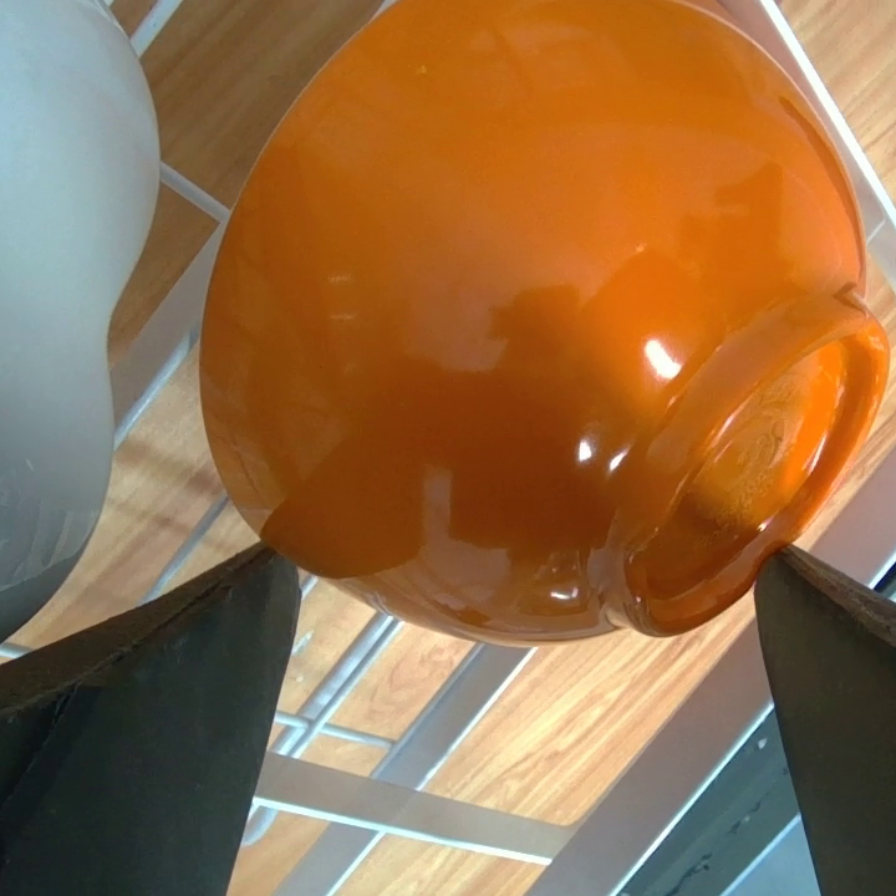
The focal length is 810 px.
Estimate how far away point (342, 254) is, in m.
0.096
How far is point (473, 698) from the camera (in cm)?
27.5
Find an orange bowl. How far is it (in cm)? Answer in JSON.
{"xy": [548, 346], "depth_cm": 9.4}
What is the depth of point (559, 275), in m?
0.094
